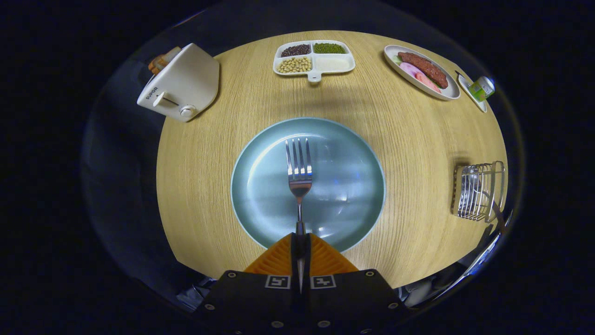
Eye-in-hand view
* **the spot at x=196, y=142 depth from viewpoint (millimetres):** 257
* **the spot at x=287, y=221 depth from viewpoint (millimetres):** 208
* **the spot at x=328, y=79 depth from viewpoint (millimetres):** 220
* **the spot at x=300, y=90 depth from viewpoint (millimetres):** 225
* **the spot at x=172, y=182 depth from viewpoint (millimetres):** 269
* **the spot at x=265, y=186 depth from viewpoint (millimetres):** 214
